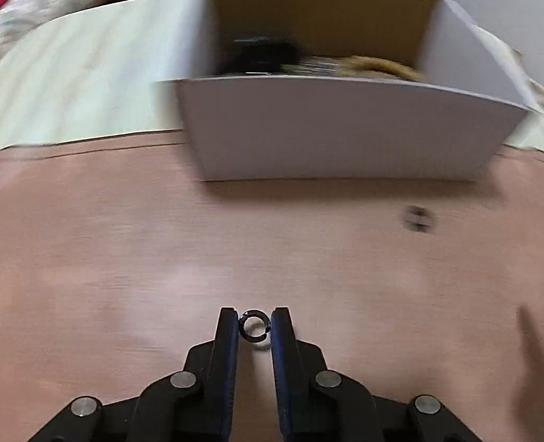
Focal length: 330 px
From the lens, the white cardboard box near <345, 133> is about 138 mm away.
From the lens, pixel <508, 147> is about 198 mm away.
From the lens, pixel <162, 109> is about 191 mm away.
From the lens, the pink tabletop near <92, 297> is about 136 mm away.
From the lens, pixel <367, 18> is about 190 mm away.
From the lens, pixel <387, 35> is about 202 mm away.
